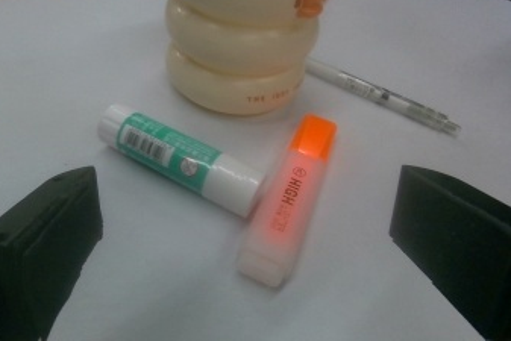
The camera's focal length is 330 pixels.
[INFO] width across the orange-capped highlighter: 0.026 m.
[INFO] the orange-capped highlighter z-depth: 0.153 m.
